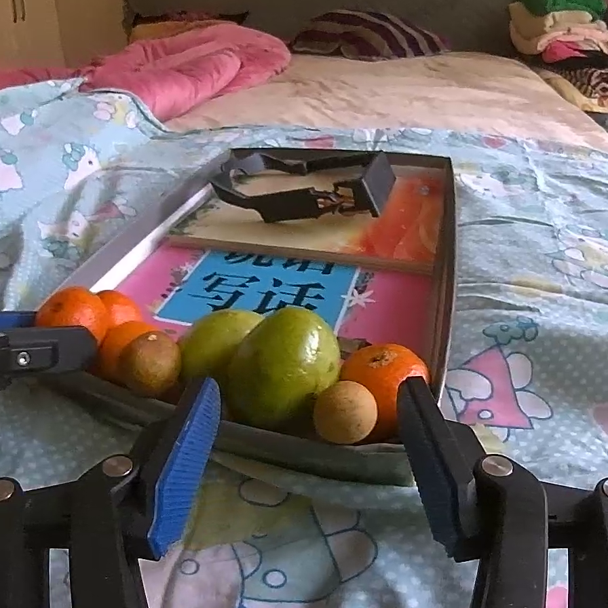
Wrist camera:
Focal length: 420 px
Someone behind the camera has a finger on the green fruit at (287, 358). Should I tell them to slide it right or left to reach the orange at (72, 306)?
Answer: Left
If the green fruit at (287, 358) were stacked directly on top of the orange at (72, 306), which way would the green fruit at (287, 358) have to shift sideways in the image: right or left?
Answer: Left
